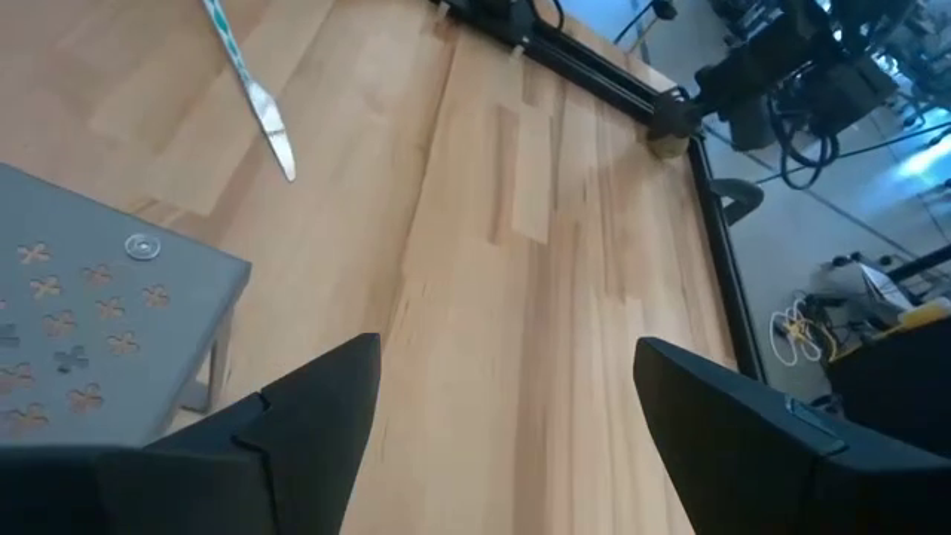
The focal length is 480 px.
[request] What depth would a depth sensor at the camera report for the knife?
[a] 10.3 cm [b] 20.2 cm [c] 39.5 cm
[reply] c
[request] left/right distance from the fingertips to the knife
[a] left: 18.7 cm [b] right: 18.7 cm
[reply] a
